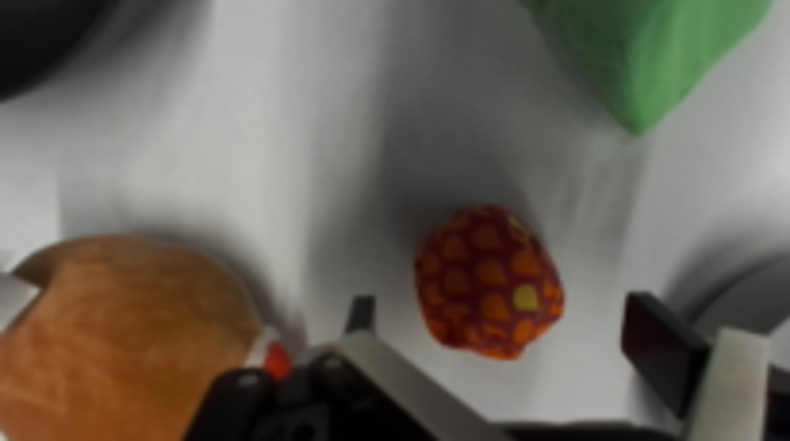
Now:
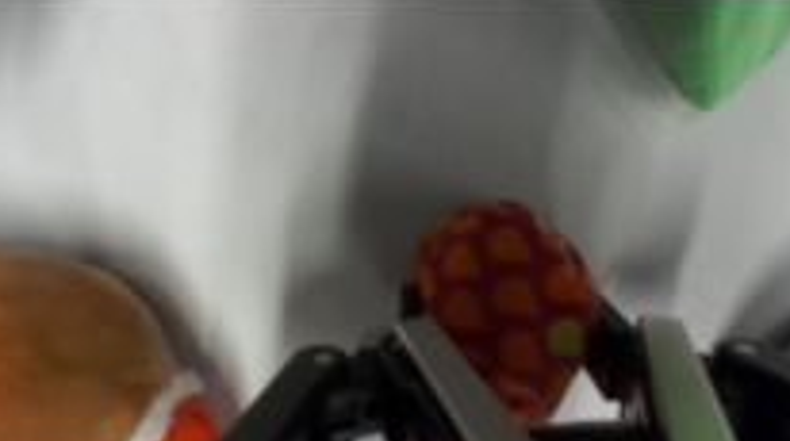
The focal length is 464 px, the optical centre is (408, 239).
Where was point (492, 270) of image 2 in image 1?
[476, 253]
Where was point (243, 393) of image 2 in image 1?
[306, 339]
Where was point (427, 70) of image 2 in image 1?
[433, 110]
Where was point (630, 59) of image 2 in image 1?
[582, 98]
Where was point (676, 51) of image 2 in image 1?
[610, 96]
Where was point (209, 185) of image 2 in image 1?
[280, 195]
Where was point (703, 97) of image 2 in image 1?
[633, 128]
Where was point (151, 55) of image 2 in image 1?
[241, 106]
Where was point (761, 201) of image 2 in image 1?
[685, 199]
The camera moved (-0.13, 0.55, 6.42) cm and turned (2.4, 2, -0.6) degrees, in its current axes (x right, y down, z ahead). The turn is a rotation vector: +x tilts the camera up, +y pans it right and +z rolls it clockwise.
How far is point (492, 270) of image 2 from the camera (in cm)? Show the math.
Same point in image 1: (476, 253)
Lens distortion: small
Corrected for the turn = (476, 253) rotated by (-2.4, -2, 0.6) degrees = (459, 273)
Disparity in x = 459 − 492 = -33 px
Pixels from centre = 459 − 408 = 51 px
Depth = (focal length × move right − pixels from centre × move ahead) ÷ disparity = (464 × (-0.13) − 51 × 6.42) ÷ (-33) = (-60.32 − 327.42) ÷ (-33) = -387.74 ÷ (-33) = 11.7 cm
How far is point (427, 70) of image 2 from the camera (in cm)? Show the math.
Same point in image 1: (433, 110)
Lens distortion: small
Corrected for the turn = (433, 110) rotated by (-2.4, -2, 0.6) degrees = (418, 131)
Disparity in y = 131 − 70 = 61 px
Pixels from centre = 131 − 239 = -108 px
Depth = (focal length × move down − pixels from centre × move ahead) ÷ disparity = (464 × 0.55 − (-108) × 6.42) ÷ 61 = (255.2 − (-693.36)) ÷ 61 = 948.56 ÷ 61 = 15.6 cm
